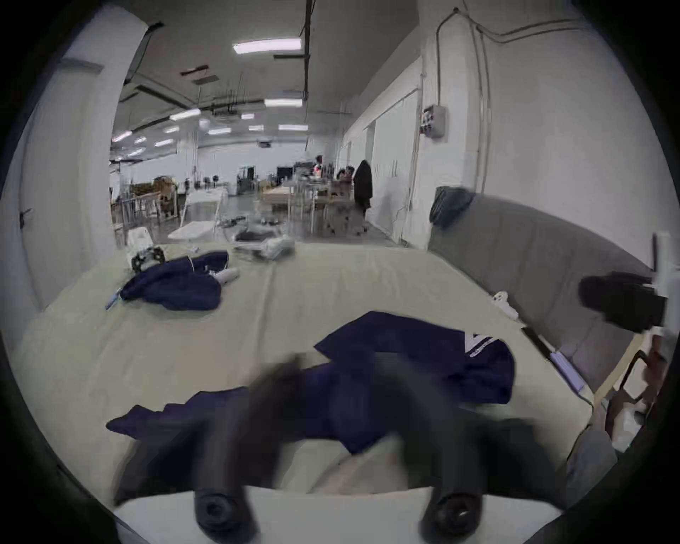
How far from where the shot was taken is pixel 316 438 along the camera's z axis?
0.723 ft

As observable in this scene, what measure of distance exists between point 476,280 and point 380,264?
1.440 feet

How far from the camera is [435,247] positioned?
3.434ft

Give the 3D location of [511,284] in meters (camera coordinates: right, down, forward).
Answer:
(0.631, 0.045, 0.570)

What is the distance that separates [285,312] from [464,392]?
42.1cm

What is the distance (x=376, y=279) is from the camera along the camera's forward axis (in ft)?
2.274

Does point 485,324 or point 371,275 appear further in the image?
point 371,275

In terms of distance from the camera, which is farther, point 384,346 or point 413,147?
point 413,147

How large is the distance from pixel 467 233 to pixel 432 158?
5.447 feet

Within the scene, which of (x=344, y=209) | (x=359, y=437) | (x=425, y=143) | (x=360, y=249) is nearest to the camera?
(x=359, y=437)

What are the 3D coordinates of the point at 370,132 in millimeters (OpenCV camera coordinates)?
(709, -3319, 3994)

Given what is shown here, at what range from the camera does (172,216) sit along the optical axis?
393.2 cm

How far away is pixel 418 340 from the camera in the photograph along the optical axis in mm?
407

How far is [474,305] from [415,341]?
13.84 inches

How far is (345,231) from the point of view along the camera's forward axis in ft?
10.690

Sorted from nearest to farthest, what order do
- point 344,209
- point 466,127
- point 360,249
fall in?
point 360,249
point 466,127
point 344,209

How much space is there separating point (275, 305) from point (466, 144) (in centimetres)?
203.5

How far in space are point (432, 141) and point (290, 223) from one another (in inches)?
103.42

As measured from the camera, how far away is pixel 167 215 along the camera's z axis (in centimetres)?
390.8

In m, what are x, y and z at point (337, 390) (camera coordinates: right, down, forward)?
(-0.004, 0.181, 0.278)

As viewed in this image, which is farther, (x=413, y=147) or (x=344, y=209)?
(x=344, y=209)

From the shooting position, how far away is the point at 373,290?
2.034 feet

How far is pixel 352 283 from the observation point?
25.70 inches
